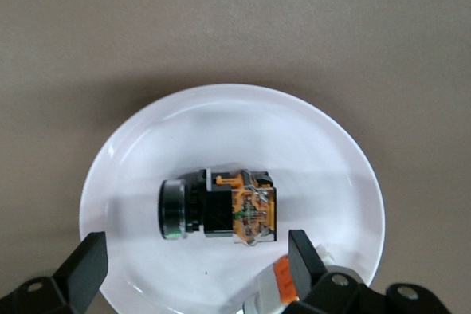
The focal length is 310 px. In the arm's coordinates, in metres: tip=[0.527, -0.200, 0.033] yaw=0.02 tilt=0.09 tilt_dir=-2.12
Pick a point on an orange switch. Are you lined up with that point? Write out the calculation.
Orange switch: pixel (217, 206)
Going straight down, the gripper lands at: (199, 223)
Offset right in the image ≈ 0.010 m
Offset up in the image ≈ 0.011 m
Image right, in the arm's axes = (cos(yaw), sin(yaw)) = (cos(0.02), sin(0.02)) = (1.000, 0.020)
Image up, in the arm's axes = (-sin(yaw), cos(yaw)) = (-0.020, 1.000)
Move = offset right × image right + offset up × image up = 0.010 × (1.000, 0.020) + 0.011 × (-0.020, 1.000) = (0.010, 0.011) m
Goal = tip + move = (0.527, -0.200) + (0.010, 0.011) = (0.537, -0.189) m
Distance to move = √(0.010² + 0.011²) = 0.015 m
Lined up (within 0.02 m)? 0.015 < 0.02, so yes
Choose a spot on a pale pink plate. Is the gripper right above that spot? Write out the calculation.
Pale pink plate: pixel (280, 123)
Going straight down, the gripper lands at: (199, 223)
Offset right in the image ≈ 0.048 m
Offset up in the image ≈ 0.054 m
Image right, in the arm's axes = (cos(yaw), sin(yaw)) = (cos(0.02), sin(0.02)) = (1.000, 0.020)
Image up, in the arm's axes = (-sin(yaw), cos(yaw)) = (-0.020, 1.000)
Move = offset right × image right + offset up × image up = 0.048 × (1.000, 0.020) + 0.054 × (-0.020, 1.000) = (0.047, 0.055) m
Goal = tip + move = (0.527, -0.200) + (0.047, 0.055) = (0.574, -0.145) m
Distance to move = √(0.047² + 0.055²) = 0.072 m
Lined up (within 0.02 m)? 0.072 ≥ 0.02, so no
